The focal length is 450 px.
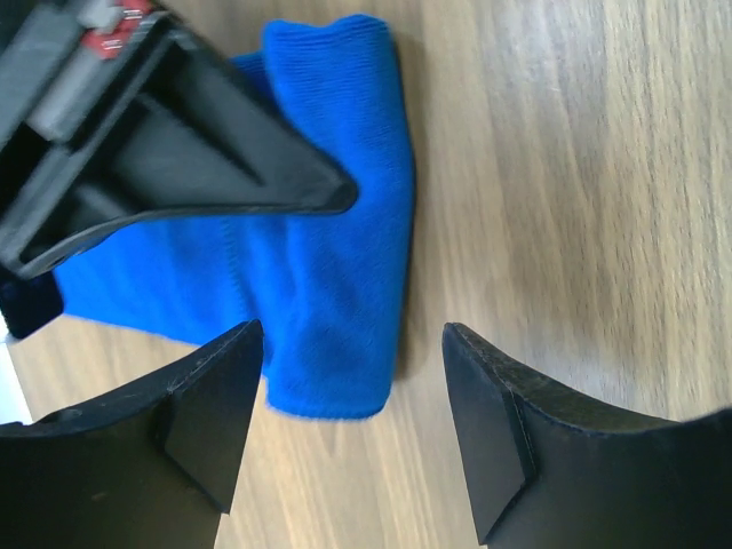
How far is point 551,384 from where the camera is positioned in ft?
0.30

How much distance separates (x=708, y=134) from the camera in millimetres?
124

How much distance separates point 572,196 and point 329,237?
92 millimetres

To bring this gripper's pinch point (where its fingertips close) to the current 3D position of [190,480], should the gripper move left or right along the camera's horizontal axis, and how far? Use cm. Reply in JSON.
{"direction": "left", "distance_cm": 3.1}

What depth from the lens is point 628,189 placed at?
0.451 ft

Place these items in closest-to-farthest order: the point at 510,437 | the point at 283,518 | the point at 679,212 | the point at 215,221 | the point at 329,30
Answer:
the point at 510,437 → the point at 679,212 → the point at 329,30 → the point at 215,221 → the point at 283,518

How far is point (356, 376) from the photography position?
18.6 cm

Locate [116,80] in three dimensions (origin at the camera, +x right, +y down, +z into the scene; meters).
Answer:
(-0.078, -0.061, 0.136)

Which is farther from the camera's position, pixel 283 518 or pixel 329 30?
pixel 283 518

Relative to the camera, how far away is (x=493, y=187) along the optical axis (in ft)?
0.52

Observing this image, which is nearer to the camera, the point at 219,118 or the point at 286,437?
the point at 219,118

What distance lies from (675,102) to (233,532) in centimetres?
35.7

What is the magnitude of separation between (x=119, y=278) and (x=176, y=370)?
0.768 feet

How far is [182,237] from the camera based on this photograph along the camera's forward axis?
0.825 ft

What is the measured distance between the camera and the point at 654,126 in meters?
0.13

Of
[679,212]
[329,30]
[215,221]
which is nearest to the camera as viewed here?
[679,212]

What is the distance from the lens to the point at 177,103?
15.5 centimetres

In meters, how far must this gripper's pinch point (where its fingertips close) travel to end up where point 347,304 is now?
0.04

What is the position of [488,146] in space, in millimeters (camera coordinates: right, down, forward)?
(42, -47, 157)

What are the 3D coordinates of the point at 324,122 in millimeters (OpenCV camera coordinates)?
(-17, -59, 168)

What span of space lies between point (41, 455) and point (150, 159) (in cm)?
13.3

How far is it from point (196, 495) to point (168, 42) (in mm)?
131

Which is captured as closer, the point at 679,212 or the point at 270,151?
the point at 679,212

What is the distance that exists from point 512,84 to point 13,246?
18.0cm

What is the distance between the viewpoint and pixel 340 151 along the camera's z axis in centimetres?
17.1

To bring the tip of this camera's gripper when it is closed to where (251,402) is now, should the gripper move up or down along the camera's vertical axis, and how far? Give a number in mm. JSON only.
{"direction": "down", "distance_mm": 21}

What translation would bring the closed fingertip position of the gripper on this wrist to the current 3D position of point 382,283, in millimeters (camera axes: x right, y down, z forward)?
(11, -15, 32)
